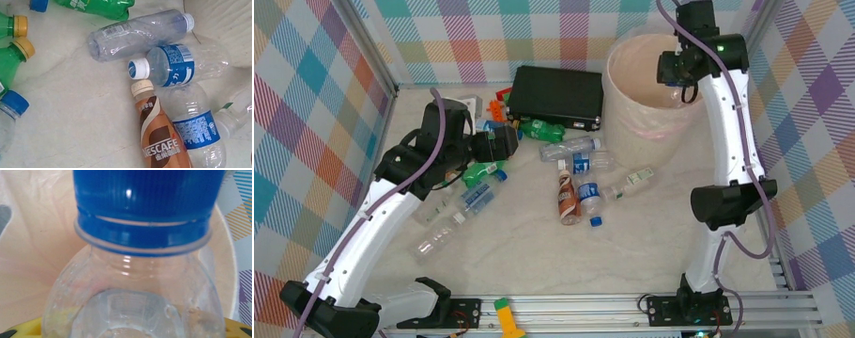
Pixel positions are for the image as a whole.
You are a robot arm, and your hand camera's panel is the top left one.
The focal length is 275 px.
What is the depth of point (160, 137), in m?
0.358
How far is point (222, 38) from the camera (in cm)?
45.7
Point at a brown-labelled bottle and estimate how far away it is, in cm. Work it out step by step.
Pixel: (165, 149)
Opposite edges: (141, 147), (177, 133)
Span in pixels = sqrt((177 - 141)^2 + (147 - 133)^2) = 39 px
Real span ≈ 5.2 cm
Depth = focal length * real span / span in pixels = 275 * 5.2 / 39 = 36.7 cm
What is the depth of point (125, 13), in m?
0.435
